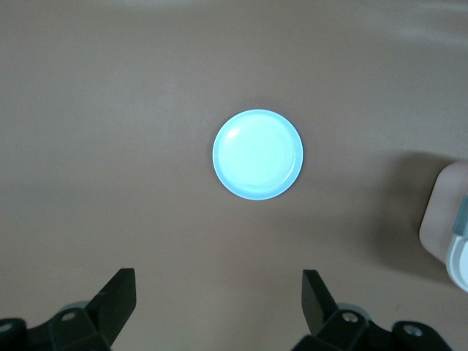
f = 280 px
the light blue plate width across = 19 centimetres
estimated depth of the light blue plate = 59 centimetres
